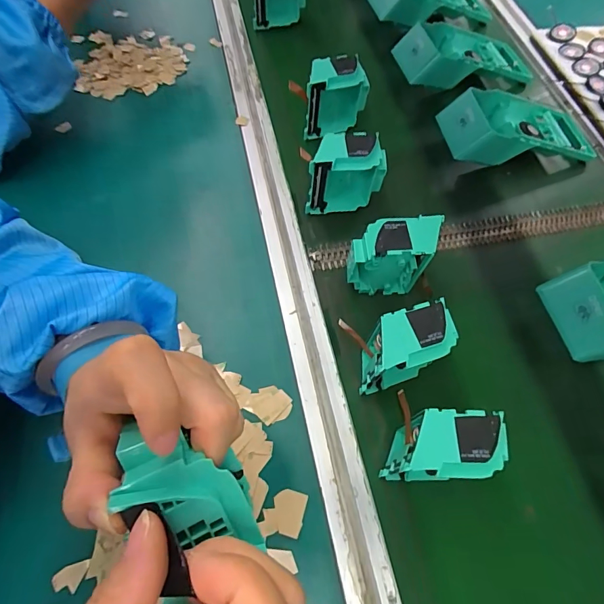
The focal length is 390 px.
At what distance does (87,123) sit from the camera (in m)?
0.479

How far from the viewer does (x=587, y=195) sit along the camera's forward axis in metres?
0.464

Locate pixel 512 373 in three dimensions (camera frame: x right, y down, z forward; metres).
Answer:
(0.191, 0.065, 0.358)

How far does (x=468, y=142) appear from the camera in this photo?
0.441 metres

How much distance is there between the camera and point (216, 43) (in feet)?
1.792

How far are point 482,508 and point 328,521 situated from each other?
120 millimetres

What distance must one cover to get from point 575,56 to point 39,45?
0.670m

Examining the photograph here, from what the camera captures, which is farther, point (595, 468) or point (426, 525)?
point (595, 468)

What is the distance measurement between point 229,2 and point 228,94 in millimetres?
225

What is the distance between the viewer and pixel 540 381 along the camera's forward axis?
358 mm

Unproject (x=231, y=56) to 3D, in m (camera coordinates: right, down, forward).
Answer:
(-0.097, -0.337, 0.540)

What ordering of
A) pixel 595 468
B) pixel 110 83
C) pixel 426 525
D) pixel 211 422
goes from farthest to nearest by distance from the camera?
pixel 110 83 > pixel 595 468 > pixel 426 525 > pixel 211 422

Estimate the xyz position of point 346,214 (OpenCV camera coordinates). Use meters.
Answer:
(0.048, -0.095, 0.427)

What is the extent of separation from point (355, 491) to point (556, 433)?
18.6 cm

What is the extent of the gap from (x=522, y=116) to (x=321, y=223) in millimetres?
298

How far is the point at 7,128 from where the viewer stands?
38.0cm

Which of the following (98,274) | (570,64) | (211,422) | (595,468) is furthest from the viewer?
(570,64)

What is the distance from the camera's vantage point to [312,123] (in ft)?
1.520

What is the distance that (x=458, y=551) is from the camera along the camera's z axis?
0.957ft

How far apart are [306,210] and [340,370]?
17.7 centimetres

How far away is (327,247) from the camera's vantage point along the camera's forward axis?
404 millimetres

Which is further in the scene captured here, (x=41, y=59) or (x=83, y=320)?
(x=41, y=59)

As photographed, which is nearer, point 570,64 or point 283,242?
point 283,242
